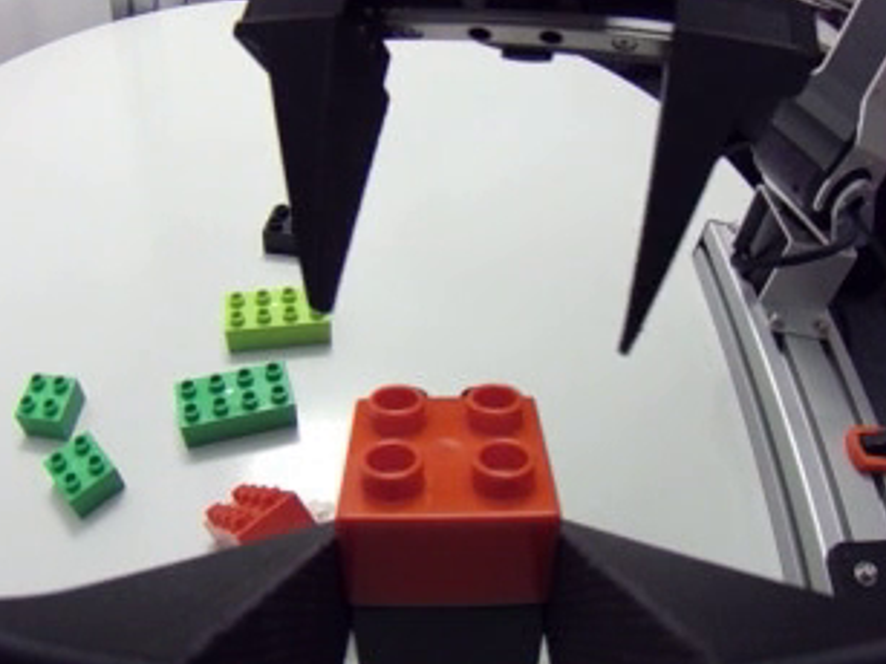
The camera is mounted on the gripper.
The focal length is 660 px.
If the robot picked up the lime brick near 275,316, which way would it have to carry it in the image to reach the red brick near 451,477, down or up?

down

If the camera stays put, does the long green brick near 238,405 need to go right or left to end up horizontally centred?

right

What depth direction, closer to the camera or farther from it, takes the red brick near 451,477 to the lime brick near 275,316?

farther

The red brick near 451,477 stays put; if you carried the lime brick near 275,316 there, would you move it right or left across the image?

right

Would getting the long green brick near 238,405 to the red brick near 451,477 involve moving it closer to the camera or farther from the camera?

closer

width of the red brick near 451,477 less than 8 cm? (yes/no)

yes

